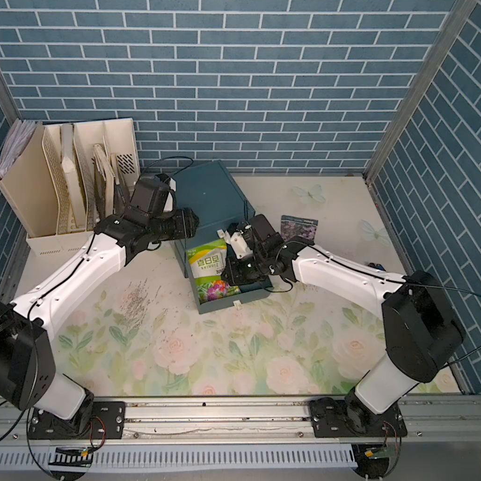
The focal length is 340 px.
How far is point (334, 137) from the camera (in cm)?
115.7
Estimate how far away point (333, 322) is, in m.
0.902
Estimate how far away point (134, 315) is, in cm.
91.0
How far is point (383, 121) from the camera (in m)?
1.116
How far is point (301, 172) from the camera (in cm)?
128.4
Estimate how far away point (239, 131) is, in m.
1.125
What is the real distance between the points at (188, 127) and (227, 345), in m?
0.661
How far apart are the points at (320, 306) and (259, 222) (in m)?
0.373
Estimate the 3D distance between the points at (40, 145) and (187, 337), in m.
0.642
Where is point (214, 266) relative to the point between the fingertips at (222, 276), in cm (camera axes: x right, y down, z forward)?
-2.1, -2.4, 1.2
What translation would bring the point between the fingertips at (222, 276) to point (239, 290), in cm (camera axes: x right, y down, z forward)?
3.9, 2.9, -3.3
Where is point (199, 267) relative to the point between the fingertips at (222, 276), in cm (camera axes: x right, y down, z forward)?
-5.9, -2.0, 0.7
